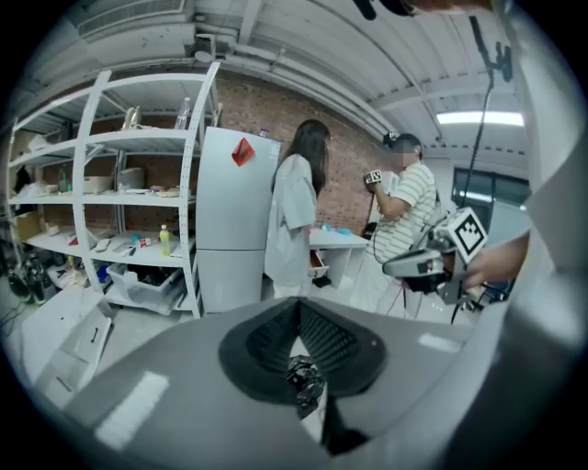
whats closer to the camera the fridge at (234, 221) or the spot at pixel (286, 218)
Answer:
spot at pixel (286, 218)
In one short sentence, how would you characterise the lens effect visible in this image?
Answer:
The image has strong fisheye distortion with dark, rounded corners.
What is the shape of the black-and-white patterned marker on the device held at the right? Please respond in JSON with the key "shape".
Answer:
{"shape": "square"}
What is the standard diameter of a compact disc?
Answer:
120 millimetres
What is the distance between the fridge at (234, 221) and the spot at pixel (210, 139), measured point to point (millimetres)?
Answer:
579
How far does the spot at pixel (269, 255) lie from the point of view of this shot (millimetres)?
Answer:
733
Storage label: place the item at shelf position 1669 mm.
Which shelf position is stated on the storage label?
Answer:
1669 mm
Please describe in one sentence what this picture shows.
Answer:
A wide-angle view from behind a dark gripper shows an indoor workspace with white shelving, a refrigerator, a brick wall and two people standing, one of whom wears a striped shirt.
